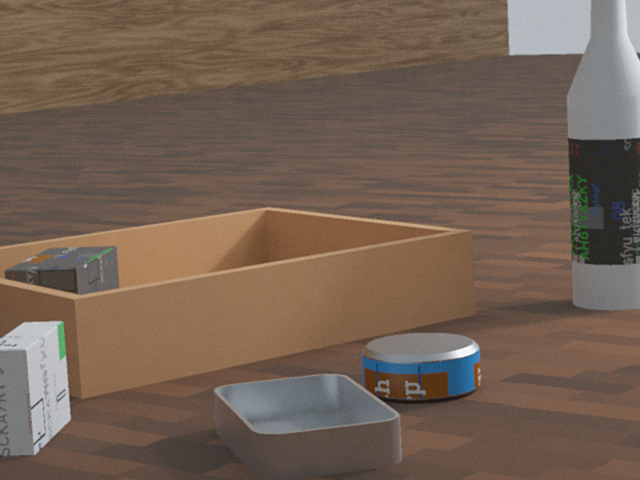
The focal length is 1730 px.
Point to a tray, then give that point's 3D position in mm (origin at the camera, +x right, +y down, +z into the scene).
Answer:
[306,413], at (-9, 120, 1190)

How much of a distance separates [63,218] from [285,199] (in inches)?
12.29

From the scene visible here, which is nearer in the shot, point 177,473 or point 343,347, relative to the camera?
point 177,473

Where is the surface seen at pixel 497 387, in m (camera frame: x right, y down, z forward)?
(0.128, 0.107, 1.250)

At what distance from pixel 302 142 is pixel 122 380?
6.646 feet

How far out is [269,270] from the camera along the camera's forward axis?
1.379 m

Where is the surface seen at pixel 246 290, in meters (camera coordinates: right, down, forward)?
(-0.058, 0.040, 1.367)

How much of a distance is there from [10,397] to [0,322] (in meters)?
0.255

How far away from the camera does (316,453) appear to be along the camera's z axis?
104.5 cm

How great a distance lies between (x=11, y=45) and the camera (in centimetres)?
460.6

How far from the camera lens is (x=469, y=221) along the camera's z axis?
2111mm

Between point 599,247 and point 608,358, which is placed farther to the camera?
point 599,247

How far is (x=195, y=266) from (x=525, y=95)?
2.700 m

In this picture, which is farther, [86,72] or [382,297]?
[86,72]

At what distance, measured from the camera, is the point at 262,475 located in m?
1.046

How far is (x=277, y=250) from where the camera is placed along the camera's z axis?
172.4 cm

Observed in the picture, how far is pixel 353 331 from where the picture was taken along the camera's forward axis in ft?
4.720

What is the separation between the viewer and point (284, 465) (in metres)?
1.041
